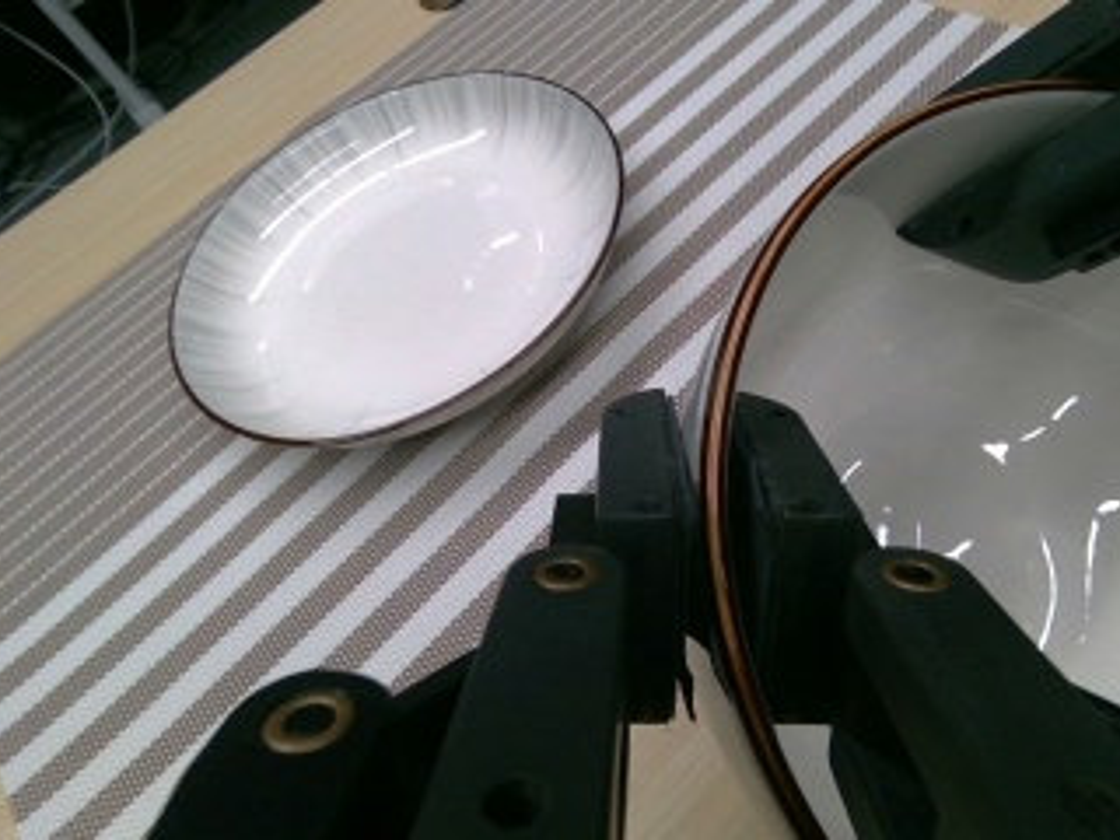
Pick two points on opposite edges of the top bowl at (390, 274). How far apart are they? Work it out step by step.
Real size ≈ 17.6 cm
Edge pixels: (191, 388), (611, 136)
Apparent size = √((611 − 191)² + (388 − 136)²) = 490 px
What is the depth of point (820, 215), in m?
0.099
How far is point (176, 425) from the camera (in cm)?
30.2
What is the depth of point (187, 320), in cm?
28.8
